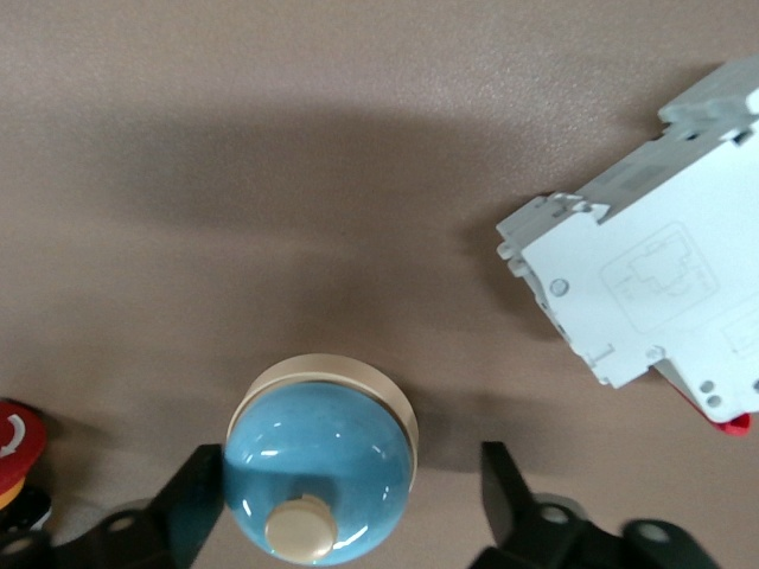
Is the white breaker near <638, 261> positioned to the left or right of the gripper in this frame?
Right, judging by the image.

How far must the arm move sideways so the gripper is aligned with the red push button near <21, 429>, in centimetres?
I'd say 11.2 centimetres left.

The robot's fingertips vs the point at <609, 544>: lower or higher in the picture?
The robot's fingertips are higher in the picture.

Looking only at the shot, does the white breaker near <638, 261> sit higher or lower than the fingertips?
In the shot, the white breaker near <638, 261> appears higher than the fingertips.

